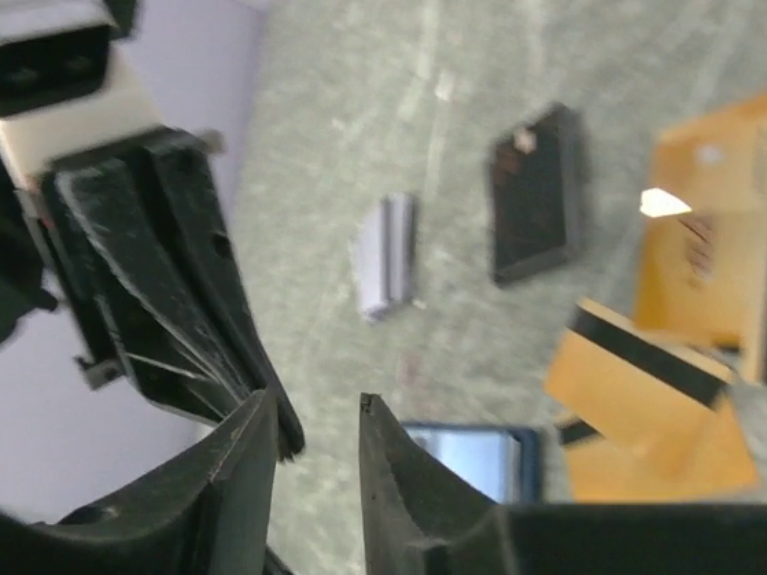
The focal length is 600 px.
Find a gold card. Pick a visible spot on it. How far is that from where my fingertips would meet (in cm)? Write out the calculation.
Where the fingertips would meet: at (315, 401), depth ≈ 14.9 cm
Gold card: at (645, 390), depth ≈ 26.6 cm
Forward = object depth − fingertip depth = 26.6 − 14.9 = 11.7 cm
Right of the fingertips ≈ 14.3 cm
Down from the fingertips ≈ 1.0 cm
Distance = √(forward² + right² + down²) = √(11.7² + 14.3² + 1.0²) = 18.5 cm
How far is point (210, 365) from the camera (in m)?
0.214
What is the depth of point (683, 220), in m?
0.251
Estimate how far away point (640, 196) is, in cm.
28.3
